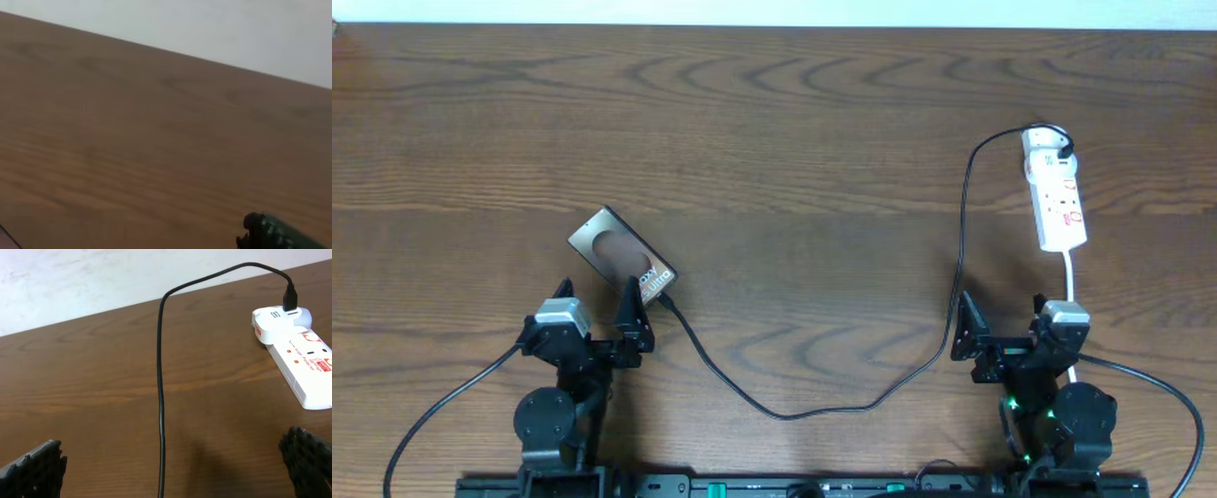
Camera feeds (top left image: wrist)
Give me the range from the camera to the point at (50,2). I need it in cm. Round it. Looks like 56 cm.
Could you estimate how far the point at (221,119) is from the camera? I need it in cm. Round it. Estimated at 53 cm.
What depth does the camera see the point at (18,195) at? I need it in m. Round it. It's 0.31 m away.
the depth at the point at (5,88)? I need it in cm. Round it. Roughly 41 cm.
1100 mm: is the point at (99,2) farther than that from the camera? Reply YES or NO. NO
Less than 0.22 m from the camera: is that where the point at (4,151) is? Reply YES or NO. NO
